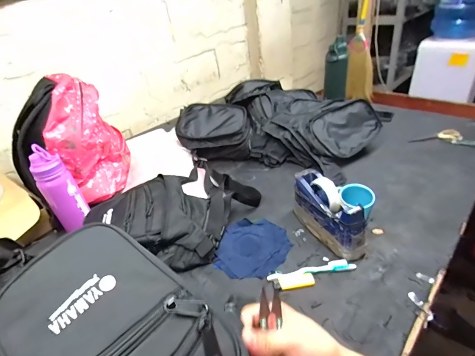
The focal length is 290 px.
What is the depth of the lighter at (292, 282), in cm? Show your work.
Edges: (274, 280), (314, 279)
True size ~ 8.0 cm
Size in the image = sqrt((314 - 274)**2 + (280 - 279)**2) = 40 px
Depth = focal length * true size / size in the image = 290 * 8.0 / 40 = 58.0 cm
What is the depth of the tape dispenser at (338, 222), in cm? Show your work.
Edges: (294, 182), (366, 244)
True size ~ 21.6 cm
Size in the image = sqrt((366 - 294)**2 + (244 - 182)**2) = 95 px
Depth = focal length * true size / size in the image = 290 * 21.6 / 95 = 65.9 cm
